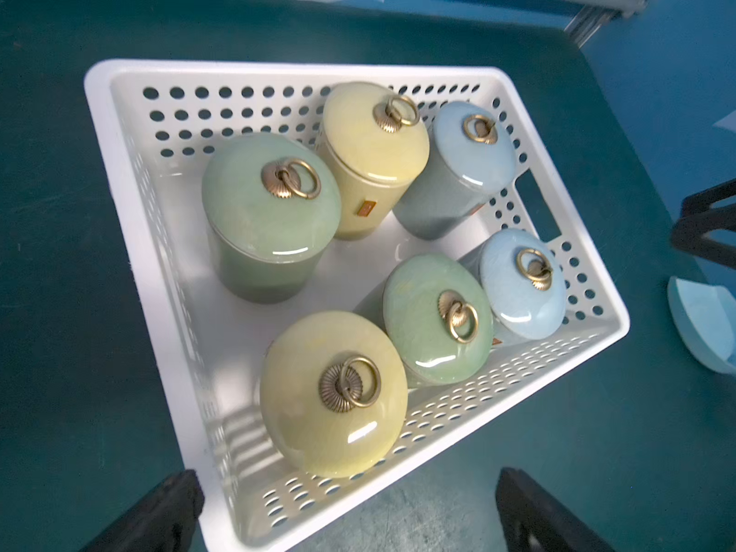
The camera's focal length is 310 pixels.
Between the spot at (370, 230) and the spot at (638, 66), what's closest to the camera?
the spot at (370, 230)

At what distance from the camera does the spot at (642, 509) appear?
319 mm

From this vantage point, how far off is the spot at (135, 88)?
181 mm

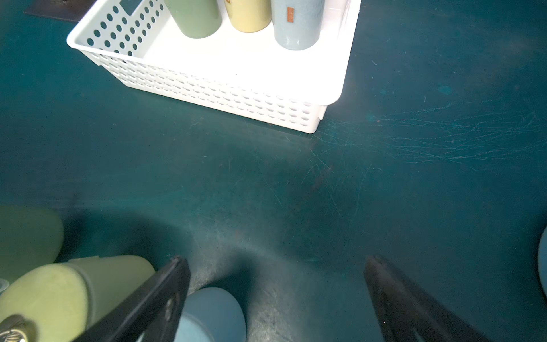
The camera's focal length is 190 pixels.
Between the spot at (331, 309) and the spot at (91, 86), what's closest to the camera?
the spot at (331, 309)

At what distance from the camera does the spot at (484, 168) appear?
249 mm

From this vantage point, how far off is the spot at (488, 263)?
215 mm

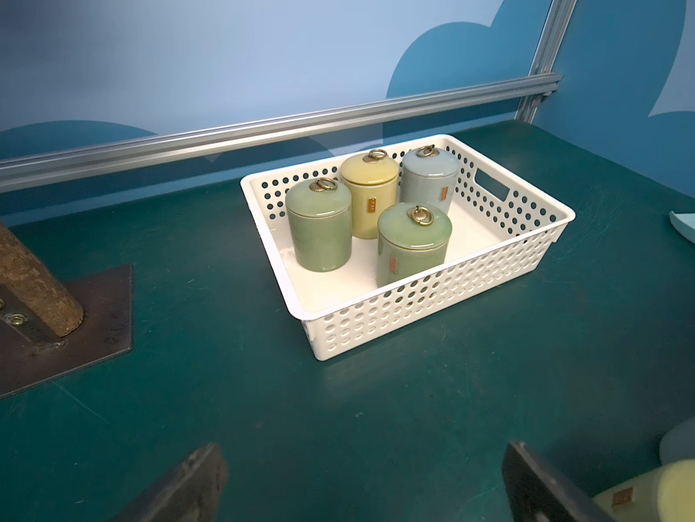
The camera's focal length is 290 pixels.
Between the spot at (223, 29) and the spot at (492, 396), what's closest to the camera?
the spot at (492, 396)

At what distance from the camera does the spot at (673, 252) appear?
379 mm

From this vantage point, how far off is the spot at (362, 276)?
368 mm

